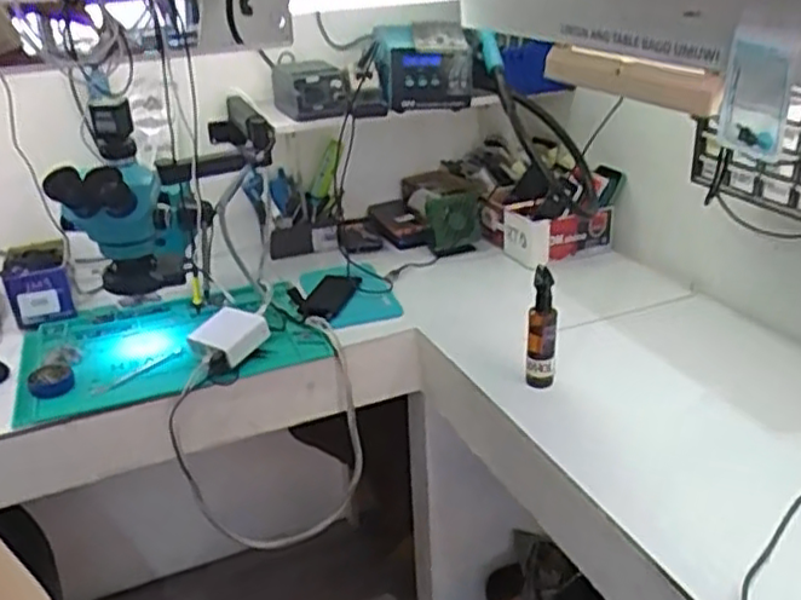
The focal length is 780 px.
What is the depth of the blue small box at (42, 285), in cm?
124.1
